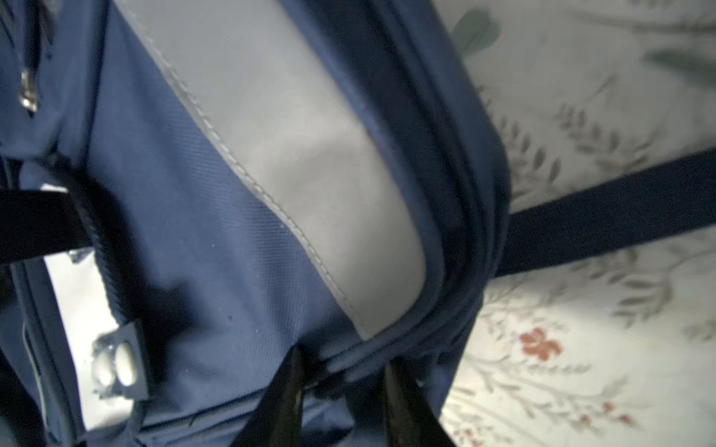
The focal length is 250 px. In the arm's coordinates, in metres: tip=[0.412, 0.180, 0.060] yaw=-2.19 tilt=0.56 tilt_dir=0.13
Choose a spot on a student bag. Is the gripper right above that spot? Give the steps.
Student bag: pixel (217, 239)
Going straight down, the gripper lands at: (342, 361)
Offset right in the image ≈ -0.042 m
Offset up in the image ≈ 0.042 m
Image right, in the arm's axes = (cos(yaw), sin(yaw)) = (cos(-2.19), sin(-2.19)) = (-0.580, -0.814)
Image up, in the arm's axes = (-sin(yaw), cos(yaw)) = (0.814, -0.580)
Move = offset right * image right + offset up * image up = -0.042 * (-0.580, -0.814) + 0.042 * (0.814, -0.580) = (0.059, 0.010) m
New position = tip + move = (0.412, 0.180) + (0.059, 0.010) = (0.471, 0.190) m
Length of the move = sqrt(0.059^2 + 0.010^2) = 0.060 m
Lined up (within 0.02 m)? 0.060 >= 0.02, so no
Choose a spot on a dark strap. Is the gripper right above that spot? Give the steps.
Dark strap: pixel (612, 209)
Going straight down, the gripper lands at: (342, 361)
Offset right in the image ≈ 0.095 m
Offset up in the image ≈ 0.053 m
Image right, in the arm's axes = (cos(yaw), sin(yaw)) = (cos(-2.19), sin(-2.19)) = (-0.580, -0.814)
Image up, in the arm's axes = (-sin(yaw), cos(yaw)) = (0.814, -0.580)
Move = offset right * image right + offset up * image up = 0.095 * (-0.580, -0.814) + 0.053 * (0.814, -0.580) = (-0.012, -0.108) m
New position = tip + move = (0.412, 0.180) + (-0.012, -0.108) = (0.400, 0.072) m
Length of the move = sqrt((-0.012)^2 + (-0.108)^2) = 0.109 m
Lined up (within 0.02 m)? 0.109 >= 0.02, so no
